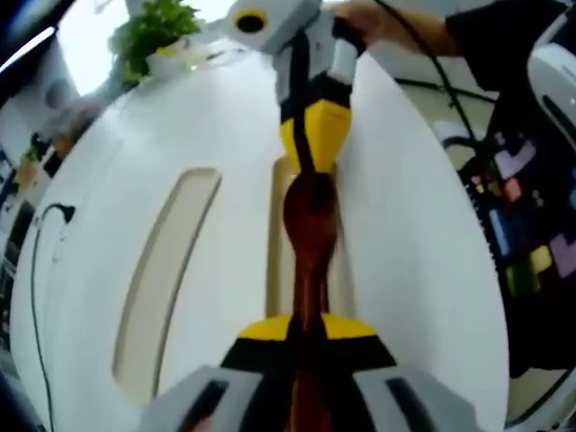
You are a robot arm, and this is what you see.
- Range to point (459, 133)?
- Roughly 0.294 m from the viewpoint.
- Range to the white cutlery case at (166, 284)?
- Roughly 0.157 m from the viewpoint.
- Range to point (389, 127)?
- Roughly 0.220 m from the viewpoint.
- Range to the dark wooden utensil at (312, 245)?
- Roughly 0.137 m from the viewpoint.
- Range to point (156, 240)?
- Roughly 0.184 m from the viewpoint.
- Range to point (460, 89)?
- Roughly 1.515 m from the viewpoint.
